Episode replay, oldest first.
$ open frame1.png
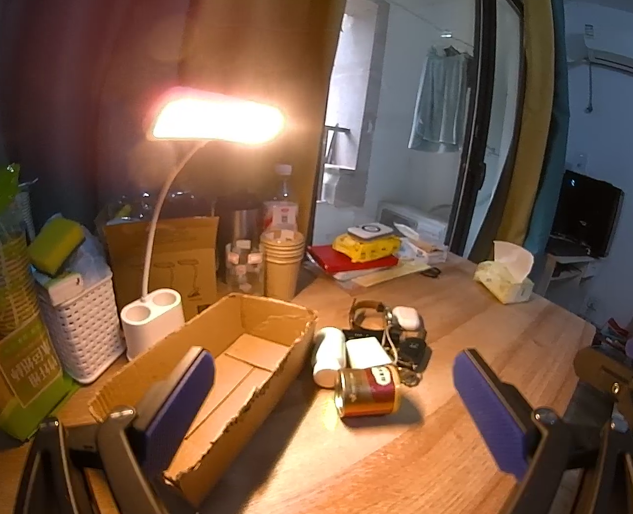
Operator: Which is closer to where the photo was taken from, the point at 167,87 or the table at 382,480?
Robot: the table at 382,480
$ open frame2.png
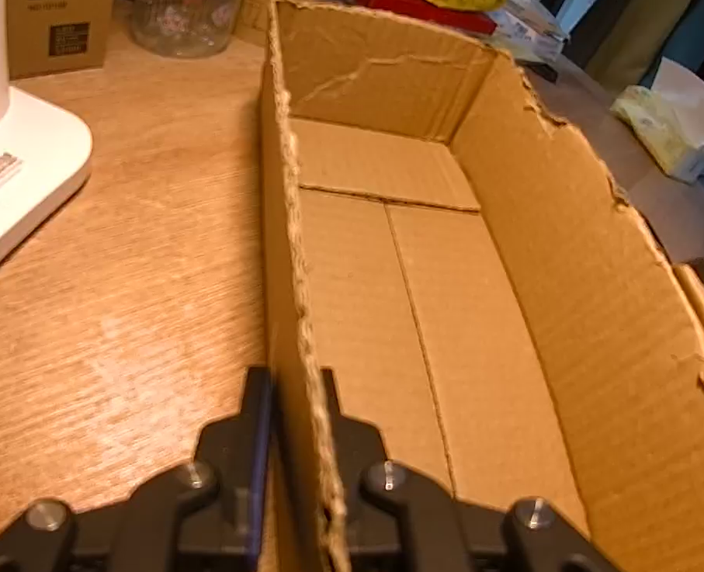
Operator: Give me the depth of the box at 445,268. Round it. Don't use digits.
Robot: twenty centimetres
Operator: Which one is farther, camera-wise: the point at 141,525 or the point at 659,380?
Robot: the point at 659,380
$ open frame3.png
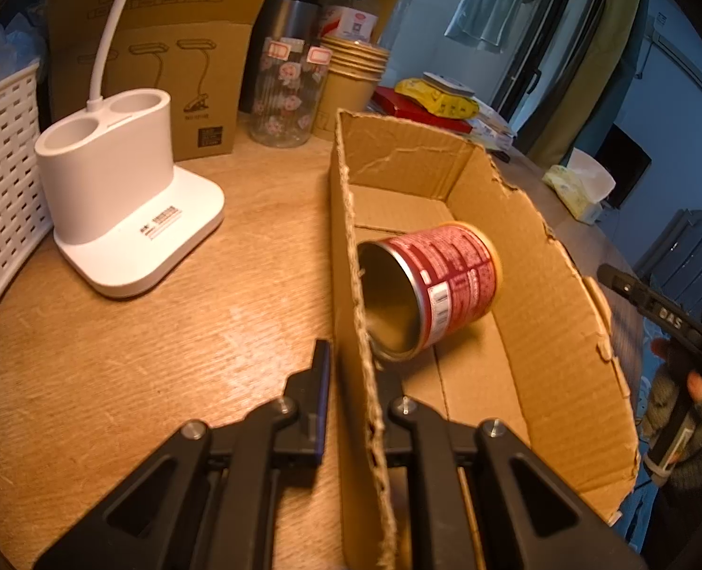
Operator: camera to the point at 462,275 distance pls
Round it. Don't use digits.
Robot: eleven centimetres
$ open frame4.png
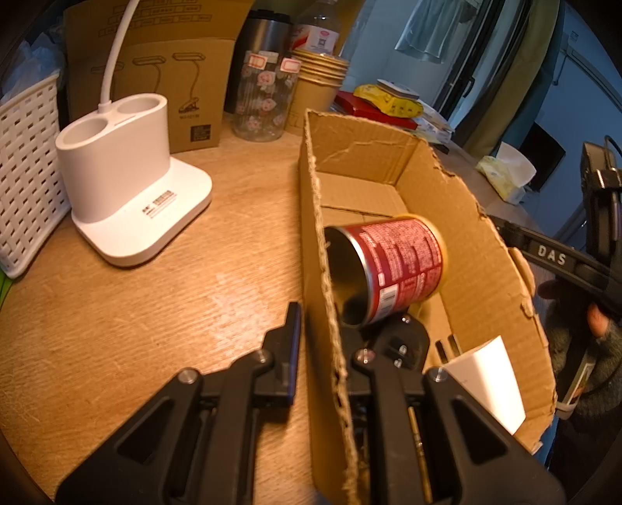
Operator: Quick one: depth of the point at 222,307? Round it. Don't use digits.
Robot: thirteen centimetres
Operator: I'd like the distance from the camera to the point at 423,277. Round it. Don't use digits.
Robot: eleven centimetres
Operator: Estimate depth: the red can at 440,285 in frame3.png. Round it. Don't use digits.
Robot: eleven centimetres
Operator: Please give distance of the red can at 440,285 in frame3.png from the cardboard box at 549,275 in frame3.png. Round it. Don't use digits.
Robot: nine centimetres
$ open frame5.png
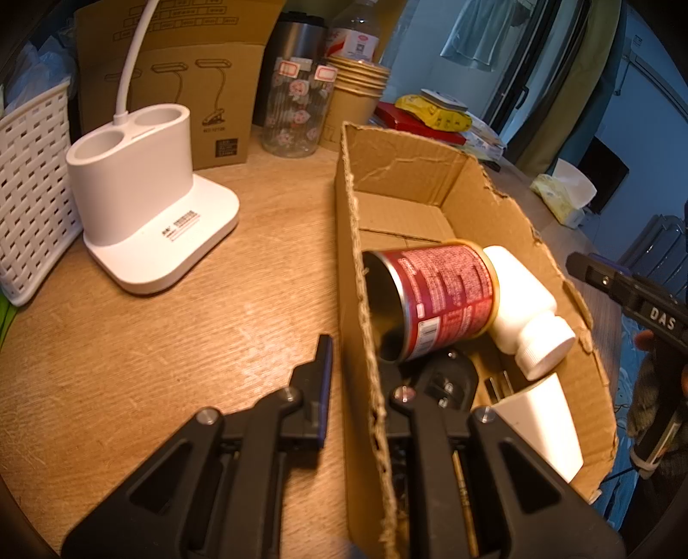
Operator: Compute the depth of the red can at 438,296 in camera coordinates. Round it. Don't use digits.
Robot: ten centimetres
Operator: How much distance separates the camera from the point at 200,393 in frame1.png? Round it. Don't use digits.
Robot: ten centimetres
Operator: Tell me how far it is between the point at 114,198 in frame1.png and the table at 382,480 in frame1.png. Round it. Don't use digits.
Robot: fifty-one centimetres
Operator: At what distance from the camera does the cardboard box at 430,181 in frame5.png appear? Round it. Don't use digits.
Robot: twenty-three centimetres
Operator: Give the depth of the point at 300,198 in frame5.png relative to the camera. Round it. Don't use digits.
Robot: twenty-one centimetres
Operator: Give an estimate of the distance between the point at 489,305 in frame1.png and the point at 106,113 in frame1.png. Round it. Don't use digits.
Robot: seventy-eight centimetres
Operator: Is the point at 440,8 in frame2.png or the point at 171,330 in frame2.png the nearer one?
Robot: the point at 171,330 in frame2.png
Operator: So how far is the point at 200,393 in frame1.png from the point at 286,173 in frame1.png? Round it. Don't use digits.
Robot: forty-eight centimetres
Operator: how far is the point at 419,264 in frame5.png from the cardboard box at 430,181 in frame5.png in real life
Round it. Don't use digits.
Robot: sixteen centimetres
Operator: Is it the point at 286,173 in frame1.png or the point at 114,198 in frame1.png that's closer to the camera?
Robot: the point at 114,198 in frame1.png
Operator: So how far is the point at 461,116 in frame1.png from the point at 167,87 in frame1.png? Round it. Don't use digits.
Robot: one hundred eighty-eight centimetres
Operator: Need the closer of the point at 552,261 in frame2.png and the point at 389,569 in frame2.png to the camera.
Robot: the point at 389,569 in frame2.png
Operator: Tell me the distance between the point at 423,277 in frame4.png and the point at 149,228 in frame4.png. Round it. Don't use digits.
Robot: sixteen centimetres
